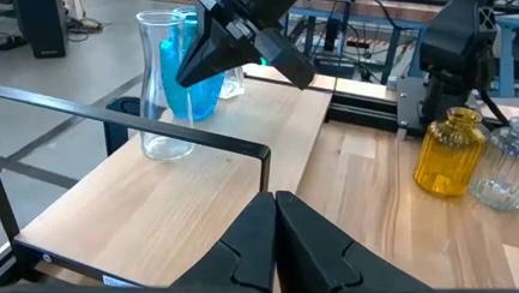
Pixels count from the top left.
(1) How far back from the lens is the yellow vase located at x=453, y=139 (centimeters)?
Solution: About 42.6 centimeters from the camera.
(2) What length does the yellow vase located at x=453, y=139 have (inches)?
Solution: I'd say 4.0 inches.
